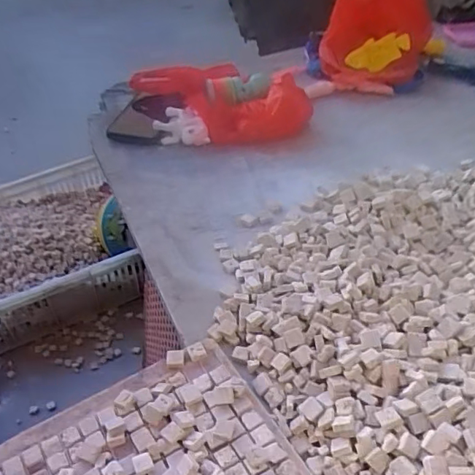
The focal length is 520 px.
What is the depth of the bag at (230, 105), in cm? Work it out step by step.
Opposite edges: (132, 90), (296, 83)
Physical size ~ 24.7 cm
Apparent size = sqrt((296 - 132)**2 + (90 - 83)**2) = 164 px
Depth = focal length * physical size / apparent size = 520 * 24.7 / 164 = 78.3 cm
